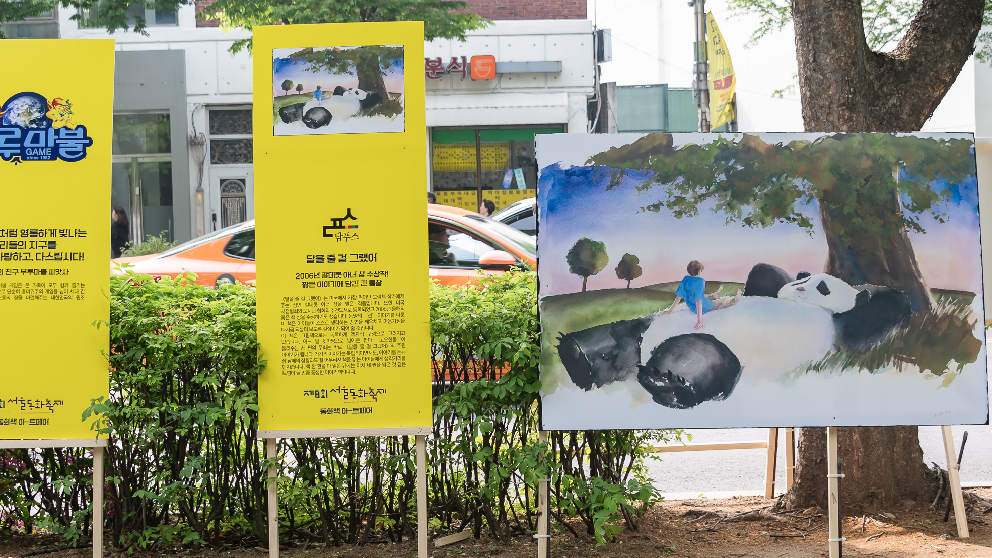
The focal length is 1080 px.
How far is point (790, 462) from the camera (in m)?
6.34
